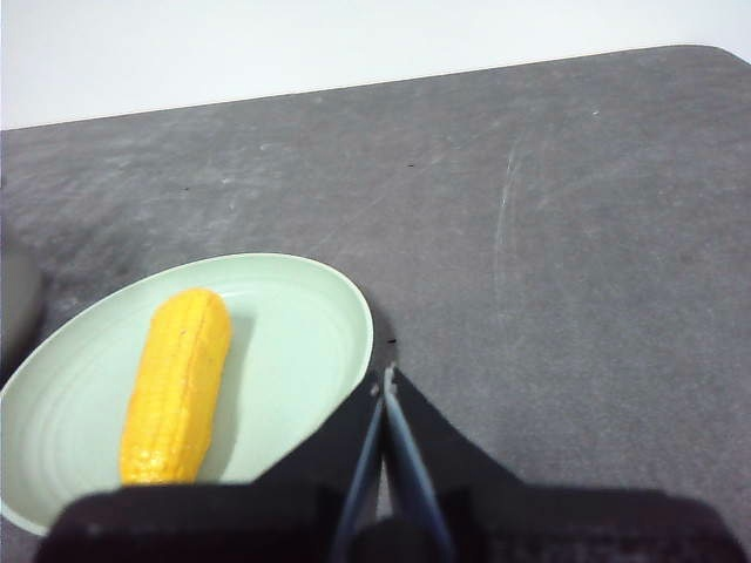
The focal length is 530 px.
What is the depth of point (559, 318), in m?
0.31
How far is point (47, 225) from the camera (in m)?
0.51
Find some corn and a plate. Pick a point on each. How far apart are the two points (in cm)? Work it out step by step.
Corn: at (166, 442), depth ≈ 22.8 cm
Plate: at (298, 357), depth ≈ 30.6 cm
Difference across the image ≈ 5.1 cm
Depth difference = 30.6 - 22.8 = 7.8 cm
Straight-line distance = sqrt(difference across the image^2 + depth difference^2) = sqrt(5.1^2 + 7.8^2) = 9.3 cm
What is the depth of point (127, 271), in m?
0.42
